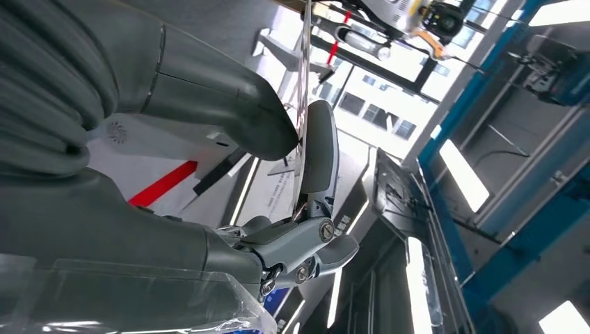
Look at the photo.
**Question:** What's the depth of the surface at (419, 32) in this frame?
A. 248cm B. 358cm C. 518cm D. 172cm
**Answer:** D

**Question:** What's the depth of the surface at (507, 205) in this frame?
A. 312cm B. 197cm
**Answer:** B

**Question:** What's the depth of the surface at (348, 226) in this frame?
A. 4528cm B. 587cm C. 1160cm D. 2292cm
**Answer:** B

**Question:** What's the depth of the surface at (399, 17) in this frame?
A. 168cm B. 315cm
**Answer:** A

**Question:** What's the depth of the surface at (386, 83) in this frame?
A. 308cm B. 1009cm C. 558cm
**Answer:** C

